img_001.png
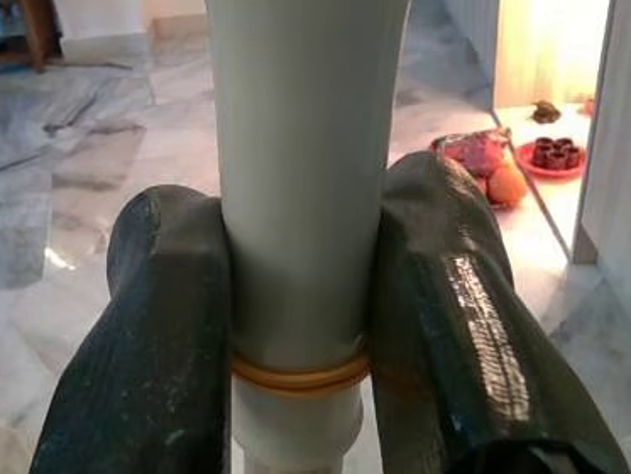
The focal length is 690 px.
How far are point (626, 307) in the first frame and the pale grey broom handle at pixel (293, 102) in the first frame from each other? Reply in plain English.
Around 112.8 cm.
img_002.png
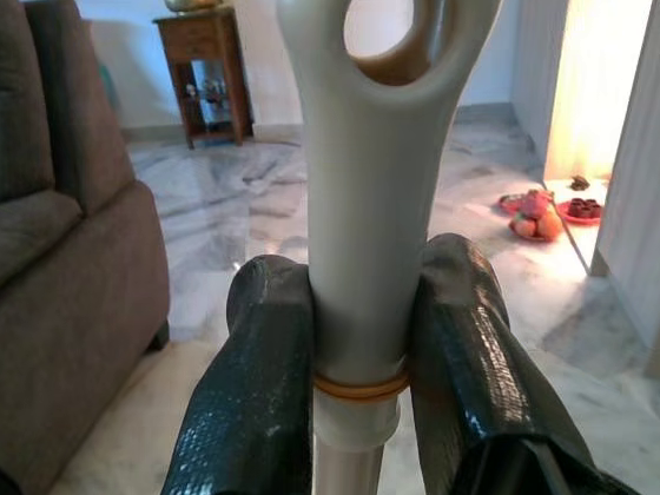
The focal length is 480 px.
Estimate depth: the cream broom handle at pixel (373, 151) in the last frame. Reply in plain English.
Its depth is about 6.7 cm.
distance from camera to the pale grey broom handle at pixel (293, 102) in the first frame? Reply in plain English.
7.1 cm.
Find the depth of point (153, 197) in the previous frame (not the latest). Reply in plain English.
Roughly 9.7 cm from the viewpoint.
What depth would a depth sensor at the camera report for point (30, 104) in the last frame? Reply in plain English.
The camera is 82.7 cm from point (30, 104) in the last frame.
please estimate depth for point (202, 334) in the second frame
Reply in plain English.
Around 129.6 cm.
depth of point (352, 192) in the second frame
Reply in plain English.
Estimated at 7.1 cm.
